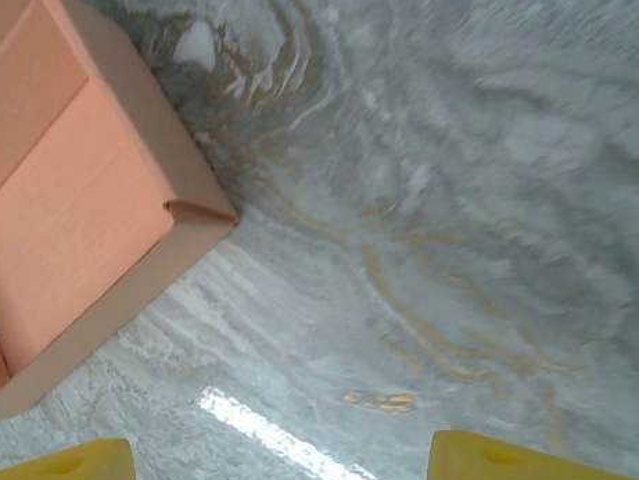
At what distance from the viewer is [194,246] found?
18.7cm

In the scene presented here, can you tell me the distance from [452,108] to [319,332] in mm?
83

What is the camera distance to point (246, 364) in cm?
19.4

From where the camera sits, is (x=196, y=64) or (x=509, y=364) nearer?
(x=509, y=364)

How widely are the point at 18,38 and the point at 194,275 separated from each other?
11.3cm

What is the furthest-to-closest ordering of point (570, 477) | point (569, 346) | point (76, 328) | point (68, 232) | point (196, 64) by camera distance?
1. point (68, 232)
2. point (196, 64)
3. point (76, 328)
4. point (569, 346)
5. point (570, 477)

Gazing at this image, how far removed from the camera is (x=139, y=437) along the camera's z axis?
0.698ft

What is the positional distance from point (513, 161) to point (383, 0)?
0.225ft

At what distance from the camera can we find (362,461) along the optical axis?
0.574 feet

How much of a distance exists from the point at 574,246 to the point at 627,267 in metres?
0.01

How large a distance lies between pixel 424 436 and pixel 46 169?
198 mm

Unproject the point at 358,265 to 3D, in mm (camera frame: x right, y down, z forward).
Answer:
(12, 9, 179)

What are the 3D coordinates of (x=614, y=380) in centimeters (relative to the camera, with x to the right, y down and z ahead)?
(7.8, 3.7, 14.8)

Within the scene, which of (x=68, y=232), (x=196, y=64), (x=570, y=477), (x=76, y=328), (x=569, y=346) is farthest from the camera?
(x=68, y=232)

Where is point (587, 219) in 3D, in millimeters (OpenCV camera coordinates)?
(73, -5, 154)

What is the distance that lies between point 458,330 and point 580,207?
0.05 meters

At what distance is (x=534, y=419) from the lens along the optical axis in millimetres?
156

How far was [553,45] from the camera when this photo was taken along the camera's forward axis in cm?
15.9

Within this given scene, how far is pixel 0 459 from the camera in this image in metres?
0.25

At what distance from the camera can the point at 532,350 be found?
0.515 ft

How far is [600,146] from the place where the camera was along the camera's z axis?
0.15 metres

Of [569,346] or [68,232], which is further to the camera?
[68,232]

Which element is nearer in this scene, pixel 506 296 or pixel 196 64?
pixel 506 296
